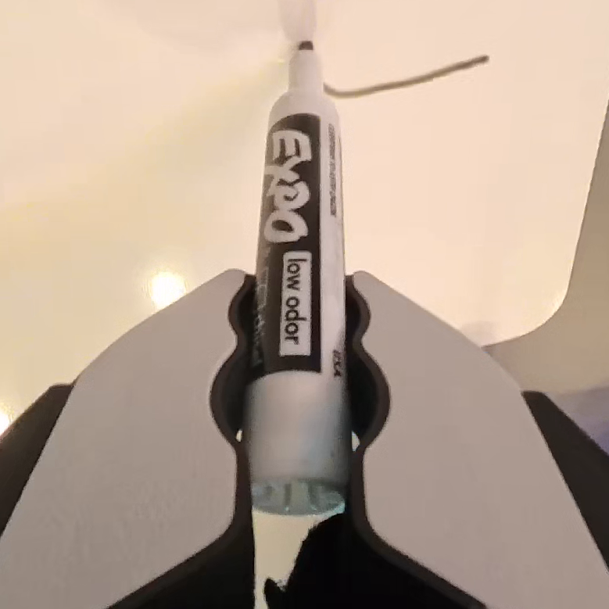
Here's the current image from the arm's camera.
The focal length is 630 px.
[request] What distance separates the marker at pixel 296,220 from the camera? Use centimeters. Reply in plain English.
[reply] The distance from the camera to the marker at pixel 296,220 is 11.8 cm.
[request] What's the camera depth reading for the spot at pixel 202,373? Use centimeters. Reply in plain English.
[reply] Relative to the camera, the spot at pixel 202,373 sits at a depth of 9.7 cm.
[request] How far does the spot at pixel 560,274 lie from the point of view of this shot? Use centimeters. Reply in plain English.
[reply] Along the camera's viewing axis, the spot at pixel 560,274 is 24.4 cm out.
